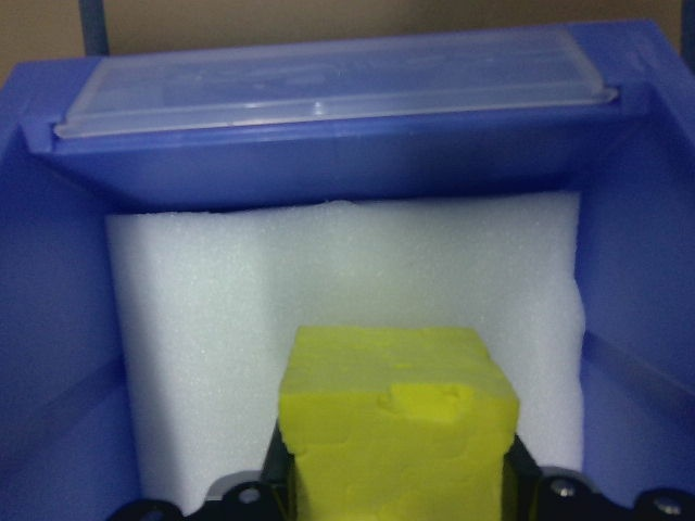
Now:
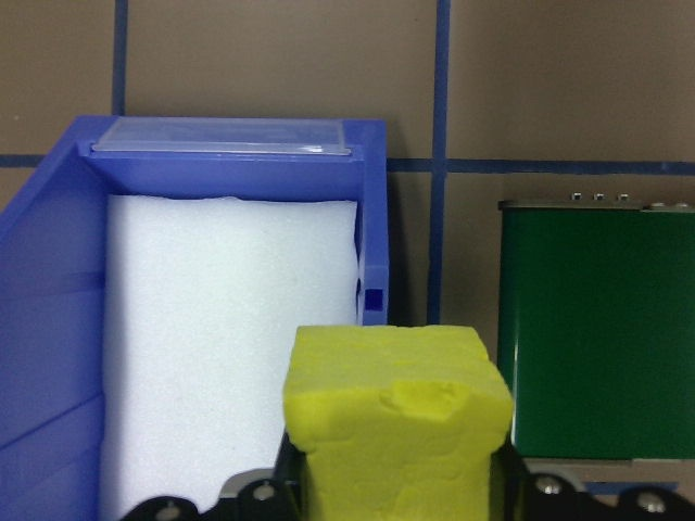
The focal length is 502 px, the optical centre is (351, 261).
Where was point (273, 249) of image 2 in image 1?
[420, 290]
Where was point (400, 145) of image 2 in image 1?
hidden
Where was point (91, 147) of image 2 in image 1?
[54, 131]
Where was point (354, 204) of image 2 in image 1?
[572, 195]
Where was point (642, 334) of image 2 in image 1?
out of view
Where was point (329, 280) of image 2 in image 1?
[528, 339]
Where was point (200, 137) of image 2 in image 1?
[283, 89]
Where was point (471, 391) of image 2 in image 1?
moved
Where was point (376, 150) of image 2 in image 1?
[675, 87]
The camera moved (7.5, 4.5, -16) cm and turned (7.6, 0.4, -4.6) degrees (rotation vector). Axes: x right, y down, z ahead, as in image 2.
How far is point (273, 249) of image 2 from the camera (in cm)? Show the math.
In image 1: (420, 290)
Lens distortion: small
With the camera's turn undone = (420, 290) rotated by (-7.6, -0.4, 4.6) degrees = (412, 363)
Parallax in x = 412 - 273 = 139 px
Pixels from centre = 412 - 351 = 61 px
Depth = (focal length · move right - pixels from centre · move ahead) / parallax = (502 · 7.5 - 61 · (-16)) / 139 = (3765 - (-976)) / 139 = 4741 / 139 = 34.1 cm
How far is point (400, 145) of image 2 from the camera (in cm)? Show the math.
In image 1: hidden, so can't triangulate
Estimated depth ≈ 37.0 cm
